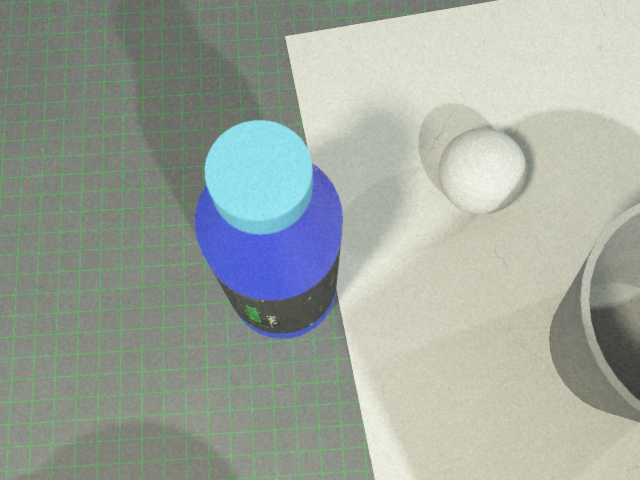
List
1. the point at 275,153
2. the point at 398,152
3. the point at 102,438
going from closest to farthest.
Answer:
the point at 275,153, the point at 102,438, the point at 398,152

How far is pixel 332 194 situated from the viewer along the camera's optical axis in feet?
0.811

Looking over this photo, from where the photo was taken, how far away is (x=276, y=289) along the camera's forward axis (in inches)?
9.61

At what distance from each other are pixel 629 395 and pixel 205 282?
189mm

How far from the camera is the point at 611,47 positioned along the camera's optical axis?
0.385m

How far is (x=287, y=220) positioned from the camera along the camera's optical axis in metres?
0.212

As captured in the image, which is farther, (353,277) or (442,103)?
(442,103)

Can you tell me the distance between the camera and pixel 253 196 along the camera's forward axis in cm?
20.6

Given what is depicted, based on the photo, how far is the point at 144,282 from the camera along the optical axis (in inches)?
13.82

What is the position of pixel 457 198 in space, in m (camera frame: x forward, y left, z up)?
(0.337, -0.062, 0.019)

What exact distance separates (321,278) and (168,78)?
173 mm

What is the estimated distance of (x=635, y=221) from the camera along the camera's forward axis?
0.281 m

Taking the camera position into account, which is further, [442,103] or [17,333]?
[442,103]

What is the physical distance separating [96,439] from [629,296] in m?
0.250

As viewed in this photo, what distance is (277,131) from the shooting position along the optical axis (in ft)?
0.694

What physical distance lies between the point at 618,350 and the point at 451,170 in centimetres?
11.1

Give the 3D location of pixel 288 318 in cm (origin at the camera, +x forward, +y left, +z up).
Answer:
(29.5, 1.2, -3.1)
